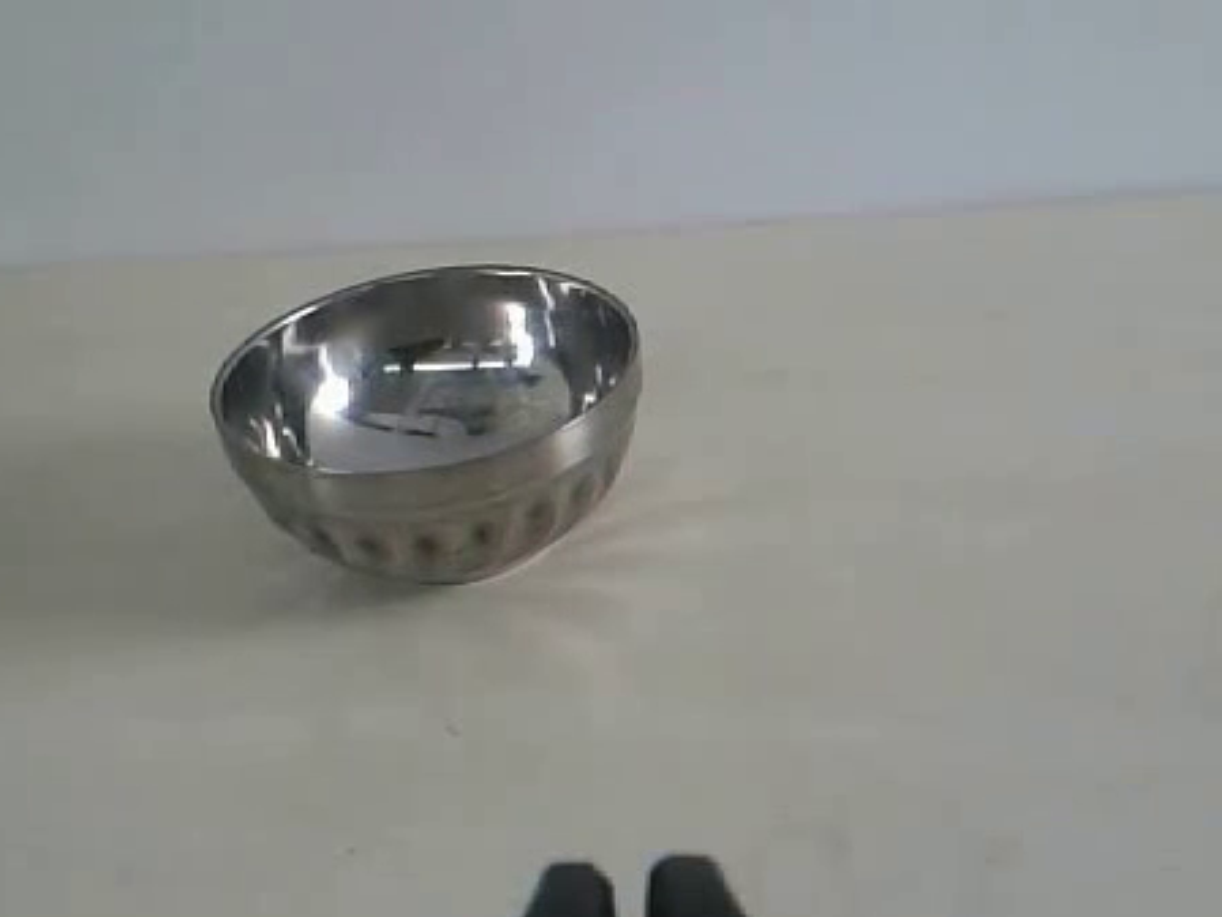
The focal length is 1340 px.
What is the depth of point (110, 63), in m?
0.634
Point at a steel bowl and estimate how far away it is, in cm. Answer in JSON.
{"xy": [423, 423], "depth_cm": 47.7}
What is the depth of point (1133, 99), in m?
0.603
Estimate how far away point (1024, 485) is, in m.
0.454
